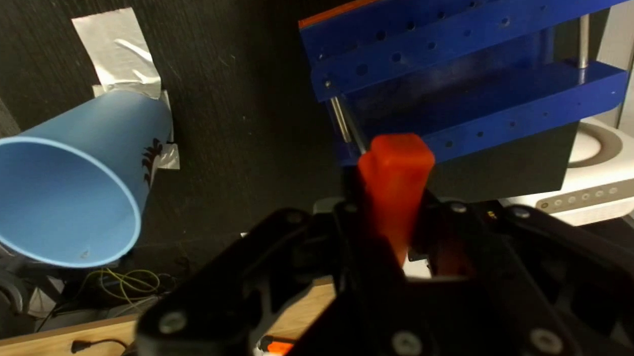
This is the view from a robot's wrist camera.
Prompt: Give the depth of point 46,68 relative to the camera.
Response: Estimated at 0.356m.

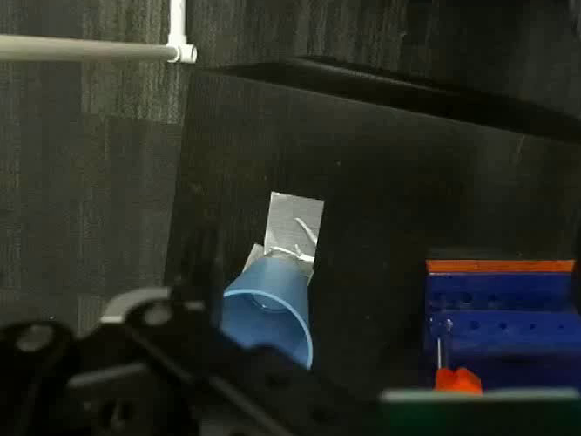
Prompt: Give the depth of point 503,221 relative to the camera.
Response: Estimated at 0.634m.

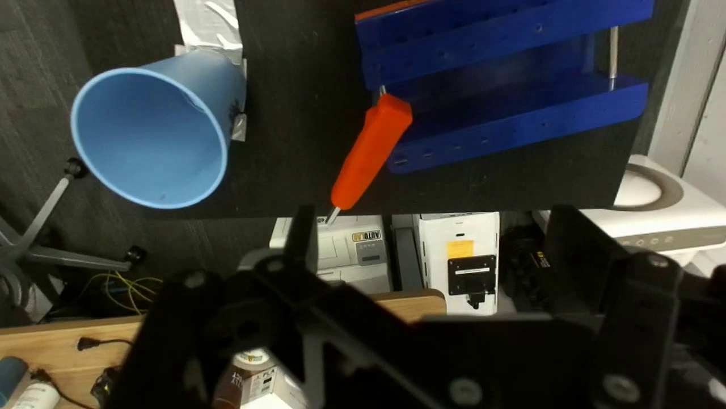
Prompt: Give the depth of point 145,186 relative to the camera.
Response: Estimated at 0.315m.

